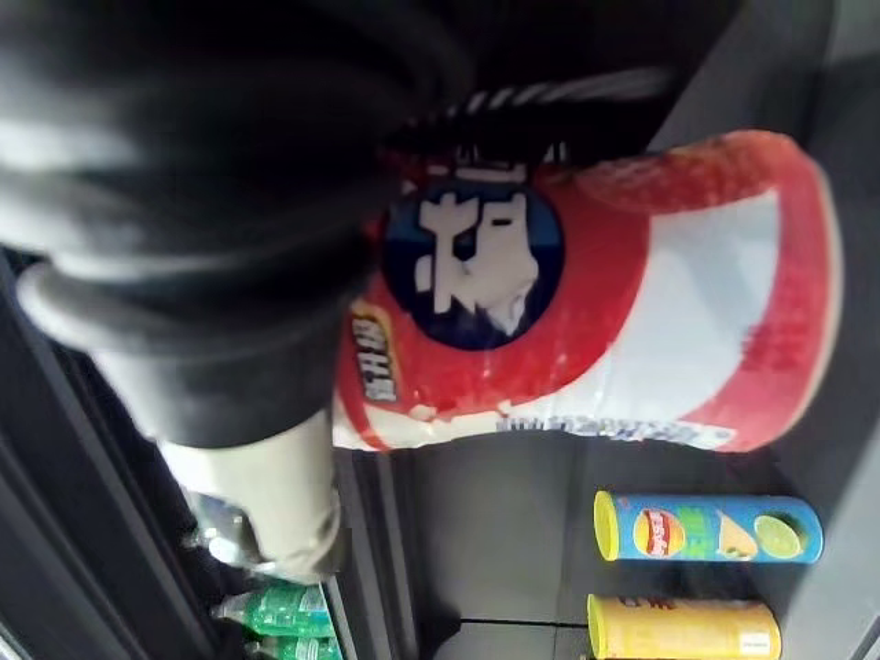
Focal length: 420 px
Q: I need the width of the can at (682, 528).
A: Roughly 59 mm.
